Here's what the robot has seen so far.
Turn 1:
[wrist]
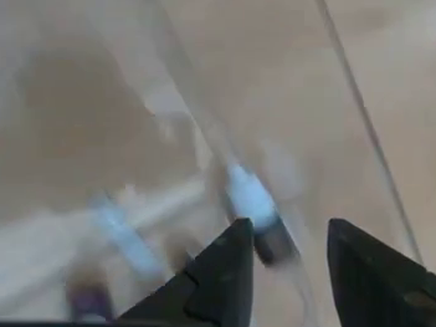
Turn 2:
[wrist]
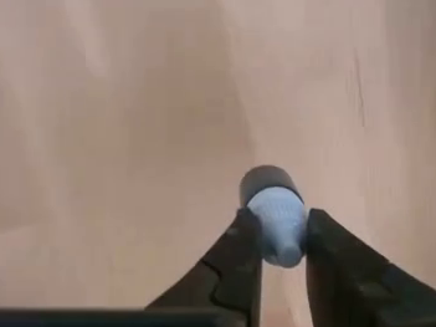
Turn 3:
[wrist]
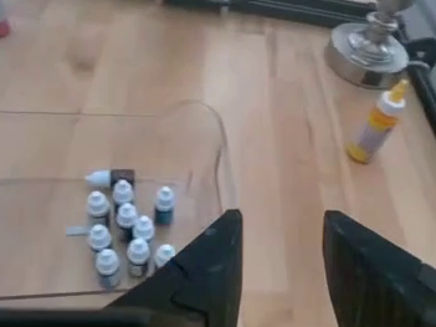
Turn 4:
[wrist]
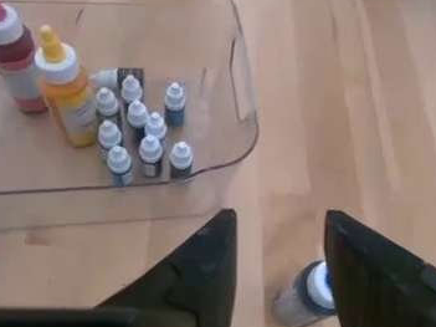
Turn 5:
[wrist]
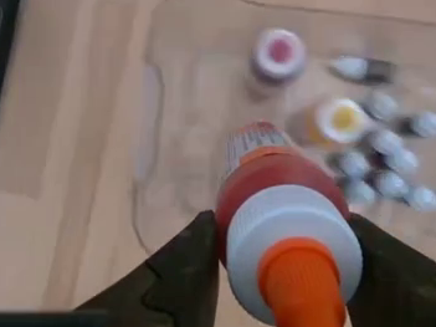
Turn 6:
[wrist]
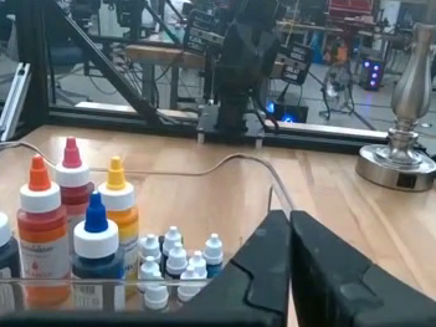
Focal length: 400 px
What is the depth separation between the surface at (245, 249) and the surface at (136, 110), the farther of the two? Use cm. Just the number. 67.4
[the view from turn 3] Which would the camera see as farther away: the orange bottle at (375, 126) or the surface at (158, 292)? orange bottle at (375, 126)
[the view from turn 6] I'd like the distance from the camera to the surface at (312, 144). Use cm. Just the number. 75.8
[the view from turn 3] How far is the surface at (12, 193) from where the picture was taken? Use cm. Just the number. 40.1
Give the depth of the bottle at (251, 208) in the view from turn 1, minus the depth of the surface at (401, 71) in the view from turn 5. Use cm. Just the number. -16.4
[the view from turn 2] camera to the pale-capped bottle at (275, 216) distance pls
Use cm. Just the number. 10.0
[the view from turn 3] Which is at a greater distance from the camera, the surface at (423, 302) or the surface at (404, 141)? surface at (404, 141)
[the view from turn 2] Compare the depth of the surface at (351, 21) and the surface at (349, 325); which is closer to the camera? surface at (349, 325)
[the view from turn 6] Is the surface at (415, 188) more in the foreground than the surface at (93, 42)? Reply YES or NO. YES
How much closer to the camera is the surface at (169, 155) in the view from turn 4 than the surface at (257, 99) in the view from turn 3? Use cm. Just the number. 18.4
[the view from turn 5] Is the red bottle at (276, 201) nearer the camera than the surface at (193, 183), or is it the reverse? red bottle at (276, 201)
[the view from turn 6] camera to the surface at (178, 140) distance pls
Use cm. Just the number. 74.8
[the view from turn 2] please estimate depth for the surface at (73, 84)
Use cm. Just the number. 16.6
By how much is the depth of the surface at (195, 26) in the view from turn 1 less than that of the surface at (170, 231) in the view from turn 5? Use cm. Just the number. 18.4
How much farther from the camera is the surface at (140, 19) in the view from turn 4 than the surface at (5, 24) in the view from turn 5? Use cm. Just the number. 10.4
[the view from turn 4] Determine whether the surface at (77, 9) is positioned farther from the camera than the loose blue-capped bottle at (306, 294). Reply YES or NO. YES
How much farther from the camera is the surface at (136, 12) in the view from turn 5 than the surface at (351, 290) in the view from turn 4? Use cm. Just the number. 25.6
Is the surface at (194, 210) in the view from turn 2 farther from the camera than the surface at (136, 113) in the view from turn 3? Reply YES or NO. NO
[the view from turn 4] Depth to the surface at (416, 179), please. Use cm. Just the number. 37.7
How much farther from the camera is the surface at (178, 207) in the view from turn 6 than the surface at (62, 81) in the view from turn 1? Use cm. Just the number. 35.4
